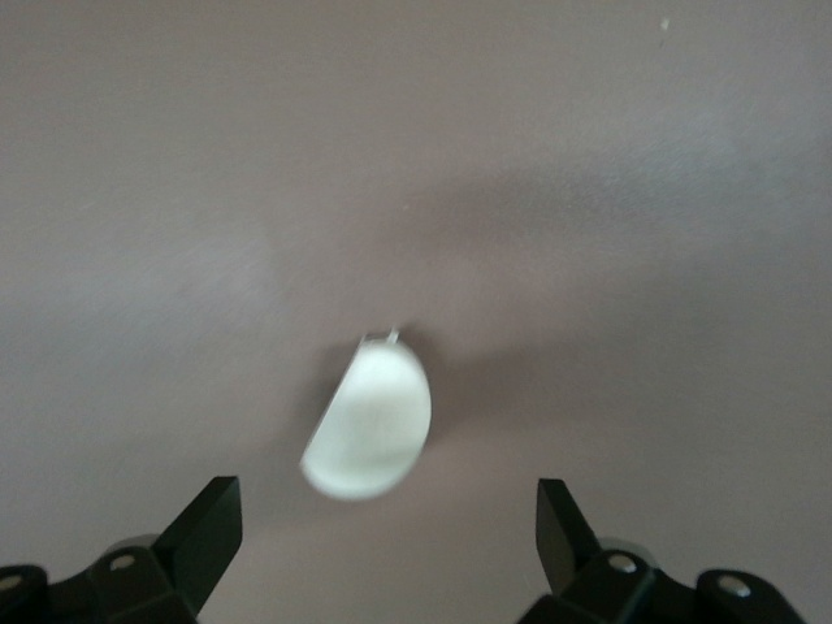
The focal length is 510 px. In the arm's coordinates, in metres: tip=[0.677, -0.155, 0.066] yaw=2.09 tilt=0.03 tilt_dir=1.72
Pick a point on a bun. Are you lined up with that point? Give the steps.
Bun: pixel (368, 420)
Spot straight below the gripper: (391, 471)
Error right in the picture ≈ -0.008 m
Error up in the picture ≈ 0.021 m
Picture right, in the arm's axes = (cos(yaw), sin(yaw)) = (cos(2.09), sin(2.09)) = (-0.496, 0.868)
Picture up, in the arm's axes = (-sin(yaw), cos(yaw)) = (-0.868, -0.496)
Move = error right × picture right + error up × picture up = -0.008 × (-0.496, 0.868) + 0.021 × (-0.868, -0.496) = (-0.014, -0.017) m
New position = tip + move = (0.677, -0.155) + (-0.014, -0.017) = (0.663, -0.172) m
Length of the move = √((-0.014)² + (-0.017)²) = 0.022 m
Lined up (within 0.02 m)? 0.022 ≥ 0.02, so no
